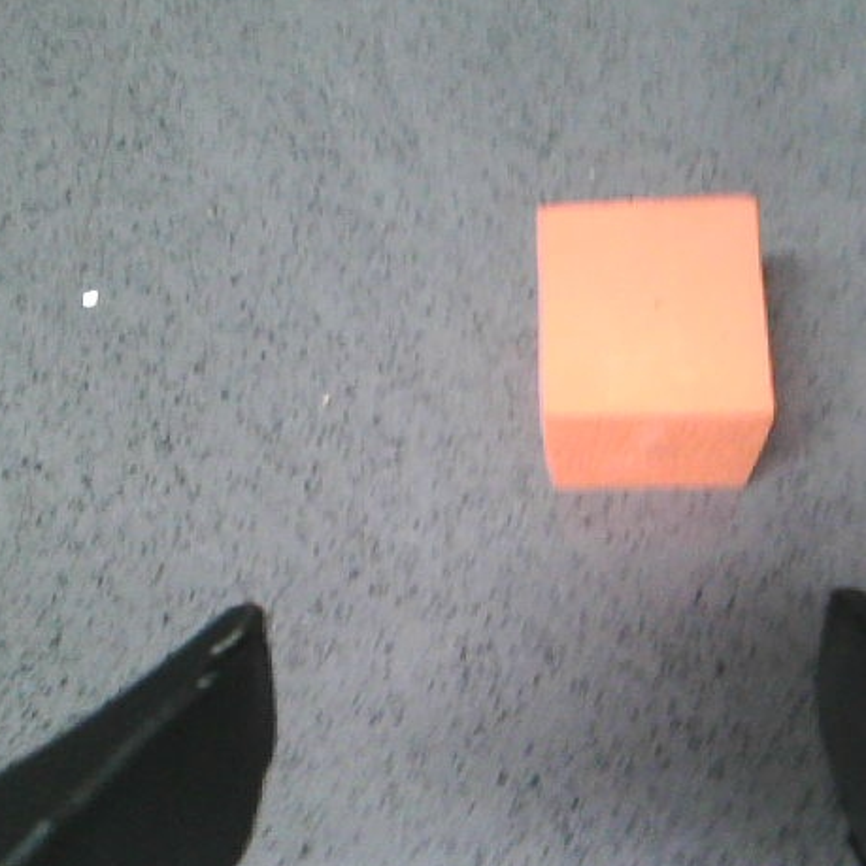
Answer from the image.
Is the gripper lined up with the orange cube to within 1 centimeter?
No.
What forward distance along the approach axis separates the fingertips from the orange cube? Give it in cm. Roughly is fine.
13 centimeters.
